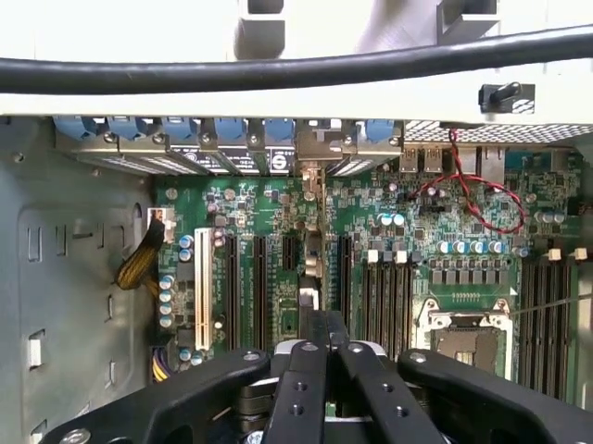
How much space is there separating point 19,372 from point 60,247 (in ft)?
0.171

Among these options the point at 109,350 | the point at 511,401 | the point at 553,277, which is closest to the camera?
the point at 511,401

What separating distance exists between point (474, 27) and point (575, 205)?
0.156 metres

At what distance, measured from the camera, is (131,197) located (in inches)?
9.34

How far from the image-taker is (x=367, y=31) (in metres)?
0.281

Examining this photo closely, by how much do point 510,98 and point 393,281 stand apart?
17.2cm

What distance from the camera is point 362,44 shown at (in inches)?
11.08

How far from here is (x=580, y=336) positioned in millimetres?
281

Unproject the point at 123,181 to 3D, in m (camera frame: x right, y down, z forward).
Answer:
(-0.107, -0.028, 0.225)

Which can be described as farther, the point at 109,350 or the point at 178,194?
the point at 178,194

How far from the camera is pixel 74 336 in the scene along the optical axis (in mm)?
173

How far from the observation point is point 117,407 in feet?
0.262

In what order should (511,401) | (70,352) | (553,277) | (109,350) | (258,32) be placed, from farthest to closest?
(553,277), (258,32), (109,350), (70,352), (511,401)

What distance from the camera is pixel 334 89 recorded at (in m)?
0.115

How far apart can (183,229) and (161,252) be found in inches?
0.93

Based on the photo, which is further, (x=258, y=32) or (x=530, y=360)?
(x=530, y=360)

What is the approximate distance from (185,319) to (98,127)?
6.32 inches

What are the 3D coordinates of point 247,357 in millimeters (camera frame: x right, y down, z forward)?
(-14, 38, 106)

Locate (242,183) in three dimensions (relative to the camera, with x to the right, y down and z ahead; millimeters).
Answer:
(-39, -31, 268)

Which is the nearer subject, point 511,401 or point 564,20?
point 511,401

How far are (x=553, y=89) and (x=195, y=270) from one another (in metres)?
0.228

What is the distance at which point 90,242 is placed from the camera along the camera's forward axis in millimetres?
187

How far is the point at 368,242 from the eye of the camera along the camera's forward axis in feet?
0.893
